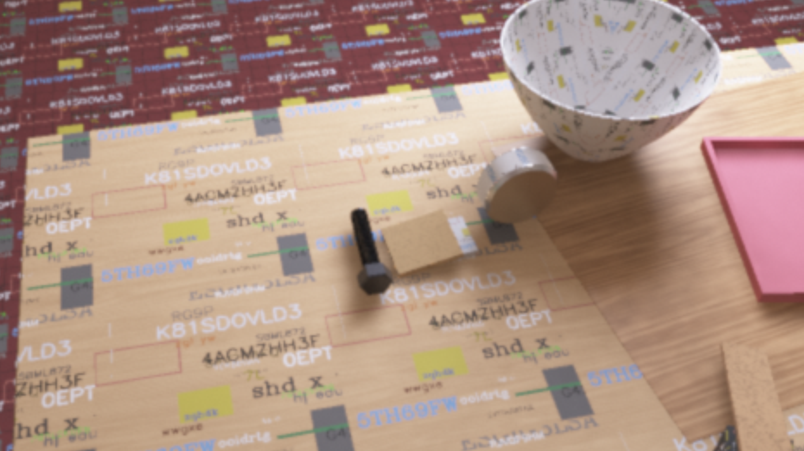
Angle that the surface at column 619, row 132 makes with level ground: 69°
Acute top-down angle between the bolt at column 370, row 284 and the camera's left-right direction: 78°
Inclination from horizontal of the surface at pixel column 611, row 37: 61°
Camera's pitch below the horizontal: 46°
